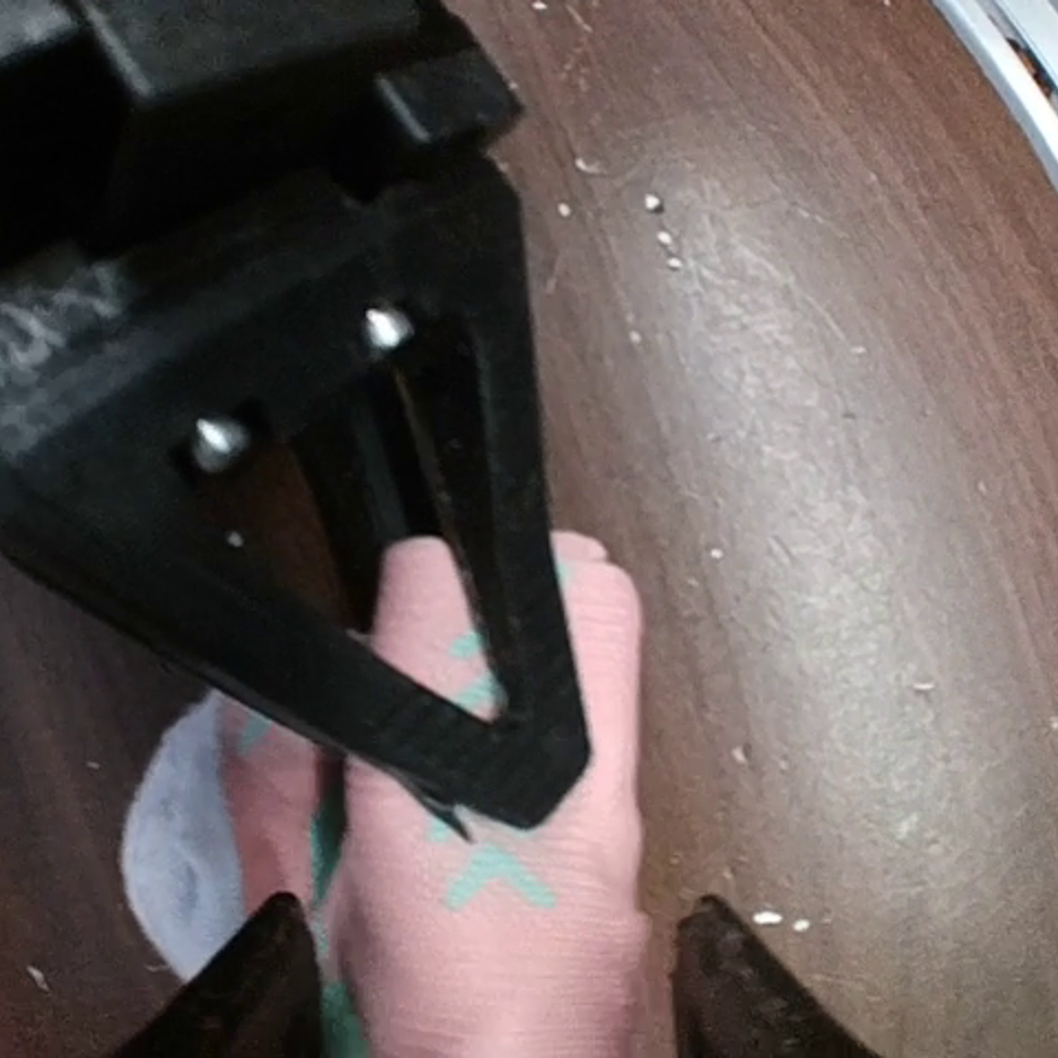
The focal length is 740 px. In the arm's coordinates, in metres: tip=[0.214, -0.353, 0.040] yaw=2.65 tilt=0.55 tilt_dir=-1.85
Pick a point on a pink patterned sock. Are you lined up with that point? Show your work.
Pink patterned sock: pixel (497, 946)
Spot straight below the gripper: (496, 935)
Error right in the picture ≈ 0.001 m
Error up in the picture ≈ 0.002 m
Picture right, in the arm's axes = (cos(yaw), sin(yaw)) = (cos(2.65), sin(2.65)) = (-0.882, 0.472)
Picture up, in the arm's axes = (-sin(yaw), cos(yaw)) = (-0.472, -0.882)
Move = error right × picture right + error up × picture up = 0.001 × (-0.882, 0.472) + 0.002 × (-0.472, -0.882) = (-0.002, -0.001) m
Goal = tip + move = (0.214, -0.353) + (-0.002, -0.001) = (0.212, -0.354) m
Length of the move = √((-0.002)² + (-0.001)²) = 0.002 m
Lined up (within 0.02 m)? 0.002 < 0.02, so yes
